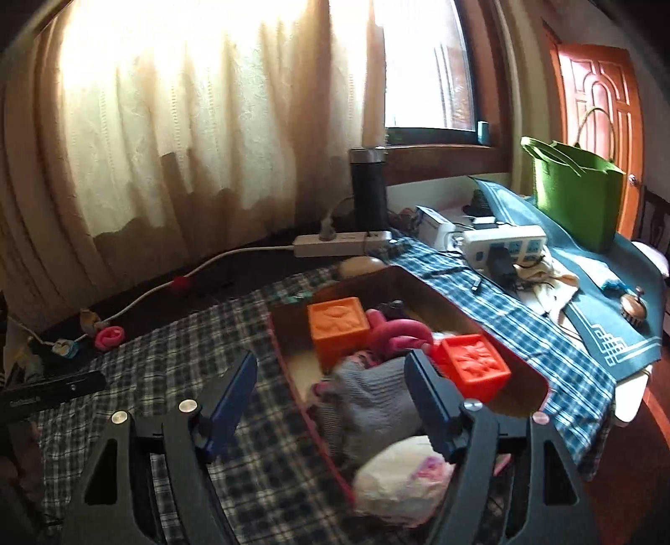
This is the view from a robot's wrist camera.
**Estimate the camera's range to the surface at <426, 136>. I need it in centimetres.**
78.1

**Depth of the surface at <452, 120> from the viewer? I need it in centimetres.**
80.7

**Is the surface at <272, 181> or the surface at <238, 465> the nearer one?**
surface at <238, 465>

**Compared with the surface at <352, 121>, is the surface at <247, 272> farther from the camera?**
No

**What's the depth to the surface at <504, 222>? I need it in centimetres.**
53.8

